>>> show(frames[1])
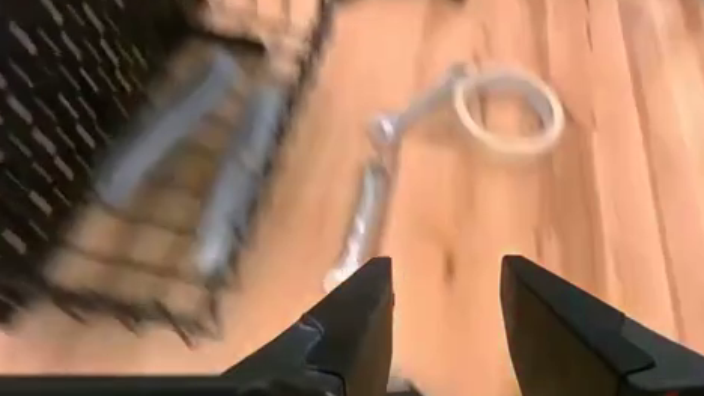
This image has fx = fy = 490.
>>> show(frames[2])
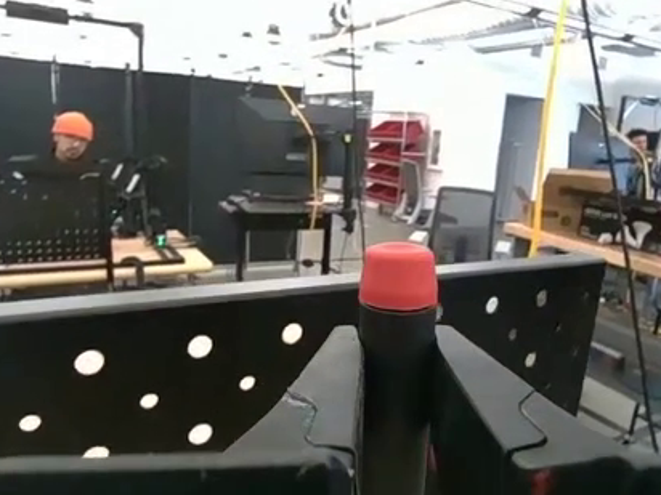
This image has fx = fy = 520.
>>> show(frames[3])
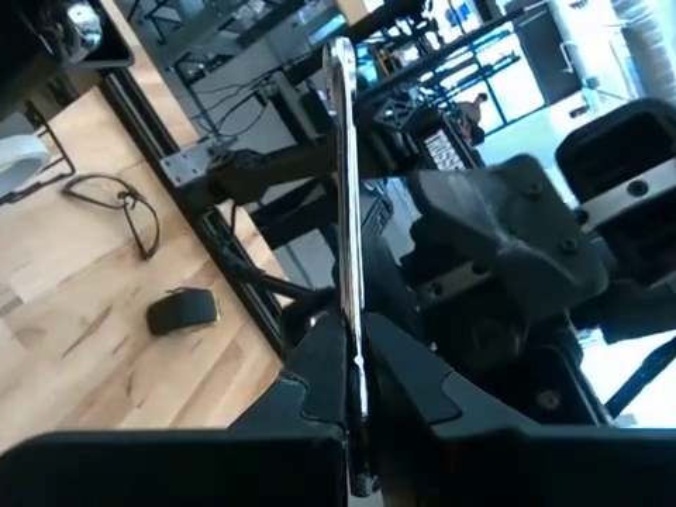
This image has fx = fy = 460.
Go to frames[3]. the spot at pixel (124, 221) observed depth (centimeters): 63.2
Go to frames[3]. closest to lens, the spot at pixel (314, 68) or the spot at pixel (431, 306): spot at pixel (431, 306)
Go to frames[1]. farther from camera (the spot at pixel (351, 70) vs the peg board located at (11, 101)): spot at pixel (351, 70)
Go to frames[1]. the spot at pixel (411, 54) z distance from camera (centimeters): 46.9
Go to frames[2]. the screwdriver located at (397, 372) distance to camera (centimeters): 9.6
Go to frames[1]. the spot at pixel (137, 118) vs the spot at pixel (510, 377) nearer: spot at pixel (510, 377)
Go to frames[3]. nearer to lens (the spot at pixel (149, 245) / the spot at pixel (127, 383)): spot at pixel (127, 383)
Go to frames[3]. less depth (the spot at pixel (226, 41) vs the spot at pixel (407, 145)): spot at pixel (407, 145)
